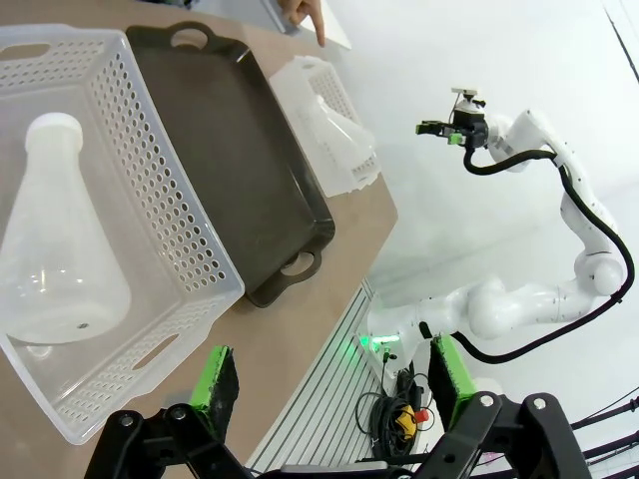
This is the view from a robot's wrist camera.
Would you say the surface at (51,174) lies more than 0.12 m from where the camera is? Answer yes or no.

Yes.

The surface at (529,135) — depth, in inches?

27.8 in.

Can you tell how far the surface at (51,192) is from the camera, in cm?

19.3 cm.

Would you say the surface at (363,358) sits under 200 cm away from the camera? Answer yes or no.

Yes.

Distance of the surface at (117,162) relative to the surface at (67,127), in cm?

9.1 cm.

